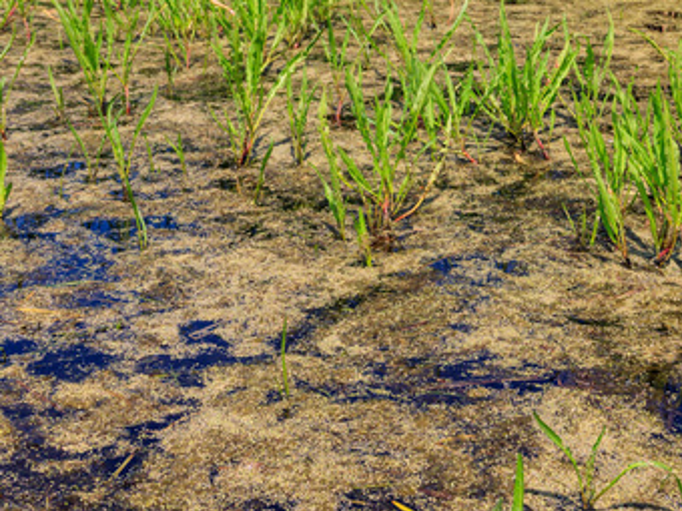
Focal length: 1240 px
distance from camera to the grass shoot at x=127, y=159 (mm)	2631
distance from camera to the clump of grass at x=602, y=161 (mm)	2472
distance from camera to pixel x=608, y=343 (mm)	2036
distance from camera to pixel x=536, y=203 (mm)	2504
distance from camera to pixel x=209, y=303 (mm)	2139
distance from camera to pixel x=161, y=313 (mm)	2108
